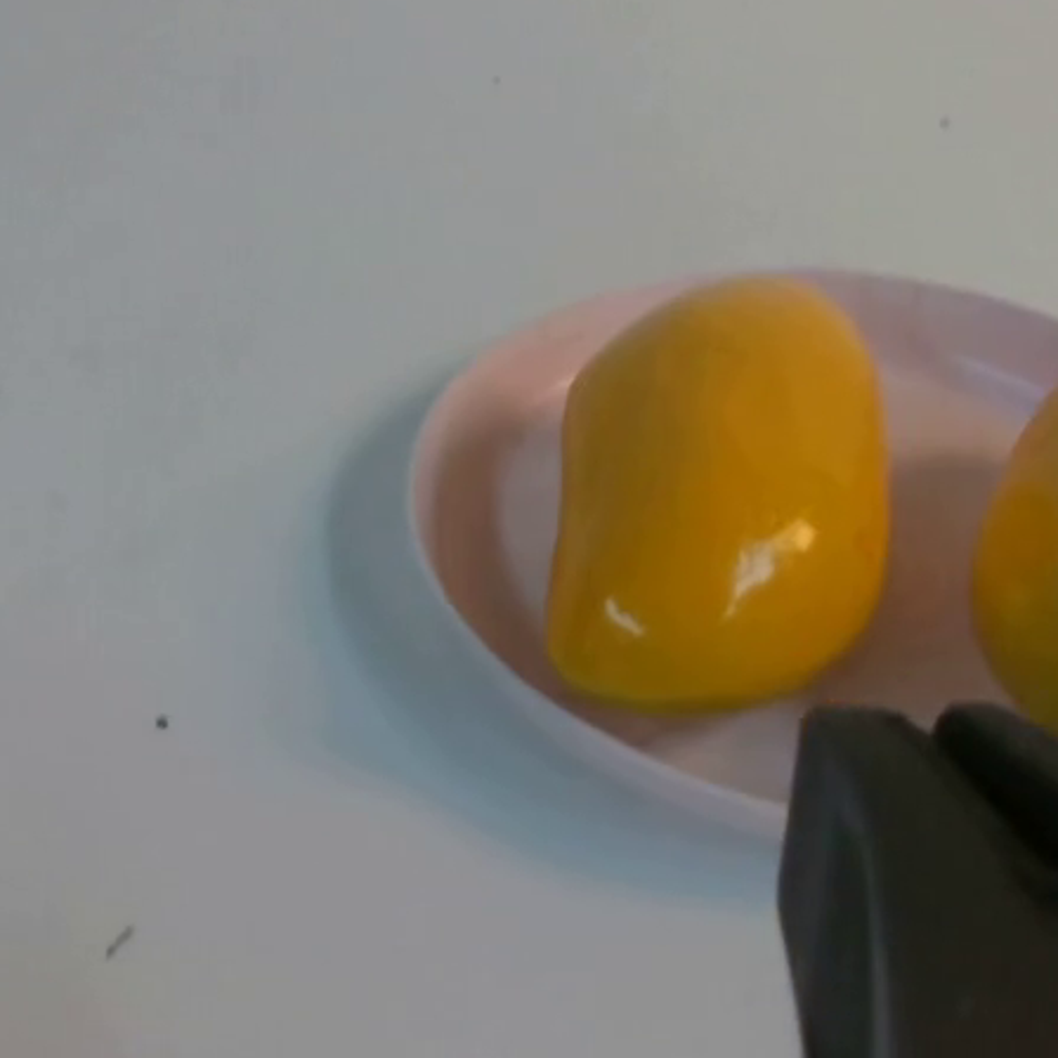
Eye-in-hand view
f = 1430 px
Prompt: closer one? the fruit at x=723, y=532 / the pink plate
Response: The fruit.

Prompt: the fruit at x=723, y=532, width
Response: 60 mm.

